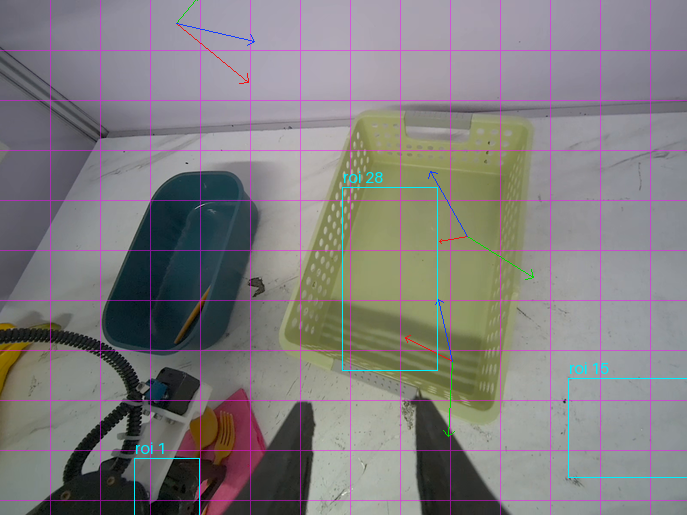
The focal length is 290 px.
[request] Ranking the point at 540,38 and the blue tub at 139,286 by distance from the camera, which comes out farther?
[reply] I'd go with the blue tub at 139,286.
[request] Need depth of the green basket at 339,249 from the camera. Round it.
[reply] Roughly 39 centimeters.
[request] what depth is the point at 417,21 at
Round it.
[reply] The point at 417,21 sits about 35 centimeters away.
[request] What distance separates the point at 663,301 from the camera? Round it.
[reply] Roughly 28 centimeters.
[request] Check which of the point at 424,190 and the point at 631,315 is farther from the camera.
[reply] I think the point at 424,190.
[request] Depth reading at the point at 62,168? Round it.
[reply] Somewhere near 67 centimeters.
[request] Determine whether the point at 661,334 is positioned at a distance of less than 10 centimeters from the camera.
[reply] no
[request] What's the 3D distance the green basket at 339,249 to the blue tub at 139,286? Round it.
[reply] Roughly 30 centimeters.
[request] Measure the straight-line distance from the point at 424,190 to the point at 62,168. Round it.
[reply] My estimate is 79 centimeters.
